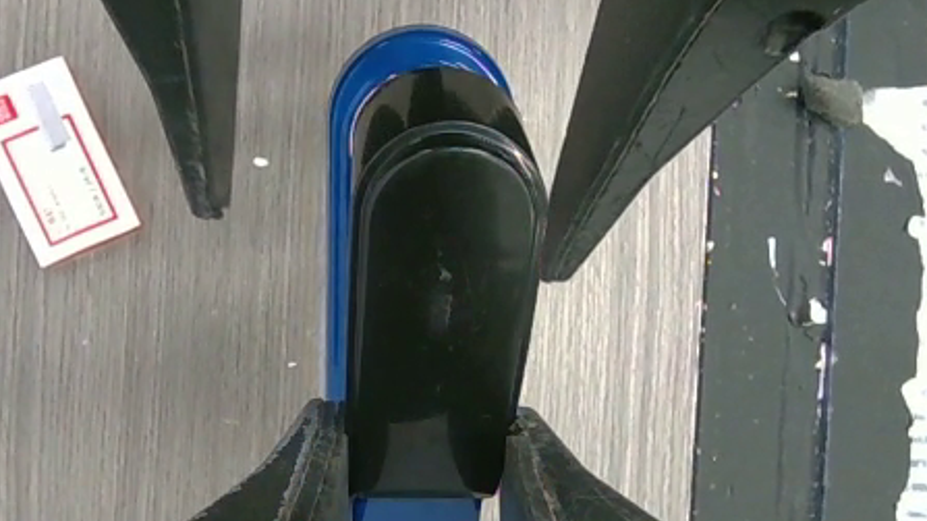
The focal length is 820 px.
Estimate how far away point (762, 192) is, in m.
0.357
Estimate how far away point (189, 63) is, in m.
0.132
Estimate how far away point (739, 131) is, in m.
0.356
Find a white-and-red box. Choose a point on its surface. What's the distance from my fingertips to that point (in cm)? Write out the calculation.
Where the fingertips would meet: pixel (423, 424), depth ≈ 14.9 cm
White-and-red box: pixel (32, 121), depth ≈ 29.5 cm
Ahead = object depth − fingertip depth = 29.5 − 14.9 = 14.6 cm
Right of the fingertips ≈ -14.6 cm
Down from the fingertips ≈ -9.2 cm
Total distance = √(ahead² + right² + down²) = √(14.6² + (-14.6)² + (-9.2)²) = 22.6 cm
